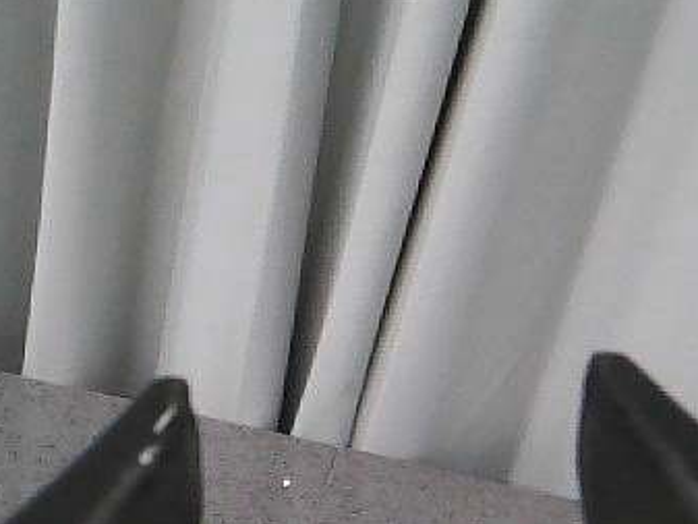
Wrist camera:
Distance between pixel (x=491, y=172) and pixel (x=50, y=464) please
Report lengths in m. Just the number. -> 0.331
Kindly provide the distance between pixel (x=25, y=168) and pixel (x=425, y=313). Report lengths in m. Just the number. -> 0.299
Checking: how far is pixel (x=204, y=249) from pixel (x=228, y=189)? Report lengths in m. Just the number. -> 0.051
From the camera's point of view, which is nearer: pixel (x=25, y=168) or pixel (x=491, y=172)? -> pixel (x=491, y=172)
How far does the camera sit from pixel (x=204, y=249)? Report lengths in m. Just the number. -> 0.694
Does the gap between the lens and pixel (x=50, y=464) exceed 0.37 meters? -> Yes.
